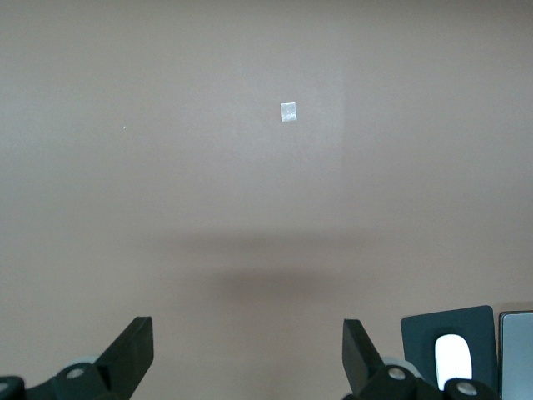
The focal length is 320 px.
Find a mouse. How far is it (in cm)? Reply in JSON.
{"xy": [450, 360], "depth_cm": 56.4}
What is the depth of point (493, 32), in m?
0.51
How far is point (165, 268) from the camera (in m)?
0.57
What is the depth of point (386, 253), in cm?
56.1
